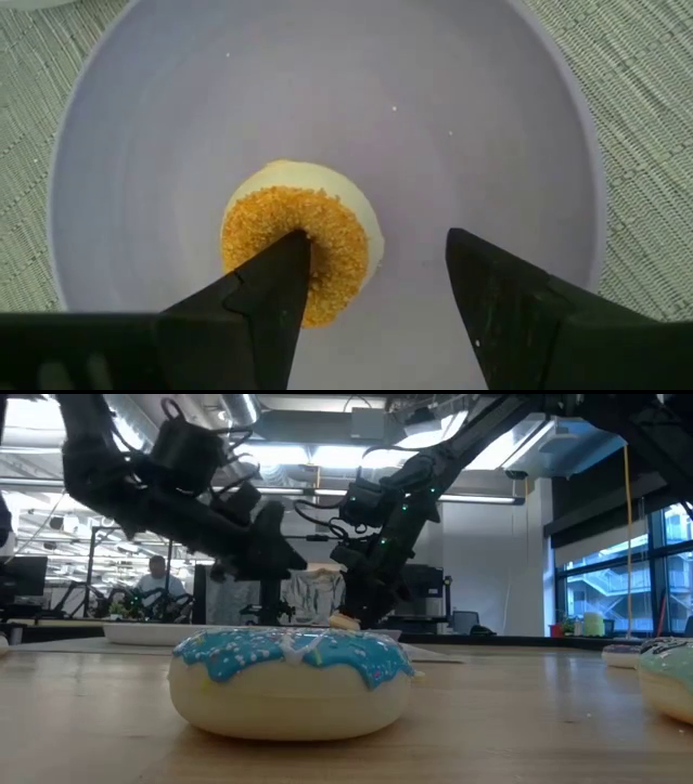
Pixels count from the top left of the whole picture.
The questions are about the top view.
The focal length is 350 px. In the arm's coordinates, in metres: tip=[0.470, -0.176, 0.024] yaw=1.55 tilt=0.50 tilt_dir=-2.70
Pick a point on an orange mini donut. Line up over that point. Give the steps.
Orange mini donut: pixel (338, 241)
Going straight down, the gripper lands at: (379, 255)
Offset right in the image ≈ -0.010 m
Offset up in the image ≈ 0.005 m
Image right, in the arm's axes = (cos(yaw), sin(yaw)) = (cos(1.55), sin(1.55)) = (0.021, 1.000)
Image up, in the arm's axes = (-sin(yaw), cos(yaw)) = (-1.000, 0.021)
Move = offset right × image right + offset up × image up = -0.010 × (0.021, 1.000) + 0.005 × (-1.000, 0.021) = (-0.005, -0.010) m
New position = tip + move = (0.470, -0.176) + (-0.005, -0.010) = (0.465, -0.186) m
Length of the move = √((-0.005)² + (-0.010)²) = 0.011 m
Lined up to begin with (within 0.02 m)? 0.011 < 0.02, so yes
